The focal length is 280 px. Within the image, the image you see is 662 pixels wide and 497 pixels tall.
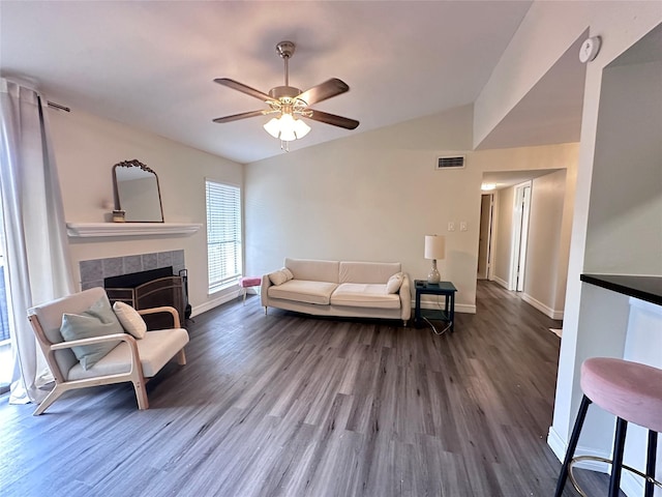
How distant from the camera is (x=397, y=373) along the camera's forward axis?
8.65 ft

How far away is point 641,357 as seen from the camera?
144cm

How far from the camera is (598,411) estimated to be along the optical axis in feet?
5.22

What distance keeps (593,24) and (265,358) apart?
3387 mm

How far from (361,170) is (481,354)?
3.10 m

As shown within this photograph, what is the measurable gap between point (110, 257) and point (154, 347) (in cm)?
132

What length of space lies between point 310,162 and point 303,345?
303cm

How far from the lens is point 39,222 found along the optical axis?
2225mm

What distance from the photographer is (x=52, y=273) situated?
231 cm

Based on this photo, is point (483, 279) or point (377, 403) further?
point (483, 279)

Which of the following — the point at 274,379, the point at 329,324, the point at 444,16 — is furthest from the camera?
the point at 329,324

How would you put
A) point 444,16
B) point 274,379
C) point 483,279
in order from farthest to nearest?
point 483,279 > point 274,379 > point 444,16

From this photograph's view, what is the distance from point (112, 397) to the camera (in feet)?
7.38

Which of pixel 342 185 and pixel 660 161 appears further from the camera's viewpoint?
pixel 342 185

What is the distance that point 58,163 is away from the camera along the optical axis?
2.48 meters

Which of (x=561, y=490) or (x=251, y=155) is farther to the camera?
(x=251, y=155)

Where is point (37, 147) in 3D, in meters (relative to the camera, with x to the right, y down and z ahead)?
(-2.27, -0.78, 2.19)

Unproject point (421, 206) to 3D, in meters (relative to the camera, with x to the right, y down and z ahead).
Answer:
(1.42, -0.66, 4.43)

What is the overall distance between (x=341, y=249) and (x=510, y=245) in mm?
3784

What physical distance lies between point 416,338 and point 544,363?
1.26 metres

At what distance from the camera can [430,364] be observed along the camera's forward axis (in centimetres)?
279

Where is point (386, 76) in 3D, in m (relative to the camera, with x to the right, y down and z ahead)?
(0.56, -1.73, 2.84)

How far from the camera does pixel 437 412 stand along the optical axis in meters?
2.09
